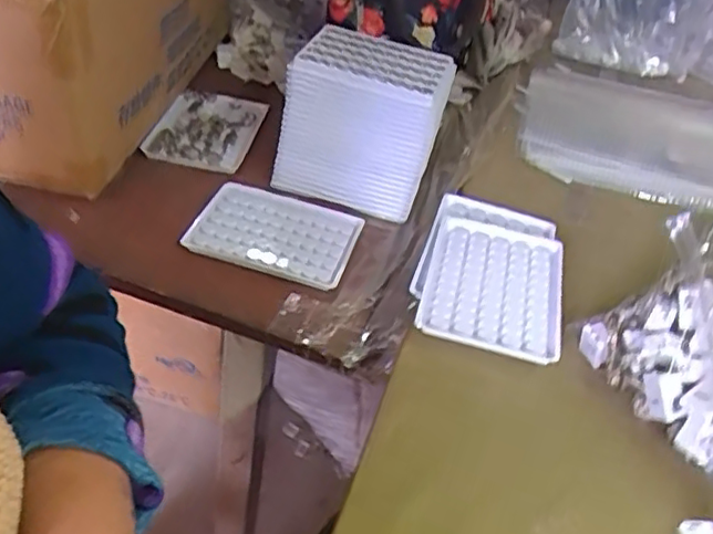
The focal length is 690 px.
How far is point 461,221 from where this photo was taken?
537 mm

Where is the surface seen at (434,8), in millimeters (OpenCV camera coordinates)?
(82, -274, 732)

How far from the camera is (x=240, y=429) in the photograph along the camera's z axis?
0.698 m

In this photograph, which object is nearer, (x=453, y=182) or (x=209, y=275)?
(x=209, y=275)

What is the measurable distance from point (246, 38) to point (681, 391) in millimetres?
635

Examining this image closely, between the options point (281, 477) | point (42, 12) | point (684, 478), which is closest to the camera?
point (684, 478)

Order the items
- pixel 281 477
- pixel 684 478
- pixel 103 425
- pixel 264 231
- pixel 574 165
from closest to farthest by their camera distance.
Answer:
pixel 103 425 → pixel 684 478 → pixel 264 231 → pixel 574 165 → pixel 281 477

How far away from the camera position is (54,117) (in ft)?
1.711

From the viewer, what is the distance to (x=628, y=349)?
0.430m

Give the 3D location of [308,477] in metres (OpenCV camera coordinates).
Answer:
(-0.086, 0.374, 1.230)

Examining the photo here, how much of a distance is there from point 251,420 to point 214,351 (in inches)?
18.42

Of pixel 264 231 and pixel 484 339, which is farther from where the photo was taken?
pixel 264 231

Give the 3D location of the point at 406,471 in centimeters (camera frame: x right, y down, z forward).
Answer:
(2.8, 11.4, 38.6)

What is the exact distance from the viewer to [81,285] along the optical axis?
15.78 inches

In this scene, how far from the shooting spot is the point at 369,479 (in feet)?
1.237

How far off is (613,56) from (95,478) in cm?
77.1

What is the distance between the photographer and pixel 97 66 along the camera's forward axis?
0.531m

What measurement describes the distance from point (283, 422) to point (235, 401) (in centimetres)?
60.3

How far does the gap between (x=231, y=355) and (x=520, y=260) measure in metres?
0.277

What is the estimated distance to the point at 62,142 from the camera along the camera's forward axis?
53.8 centimetres

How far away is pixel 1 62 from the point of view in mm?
510

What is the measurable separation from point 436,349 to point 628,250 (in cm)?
24.5

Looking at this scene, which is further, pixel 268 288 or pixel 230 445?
pixel 230 445
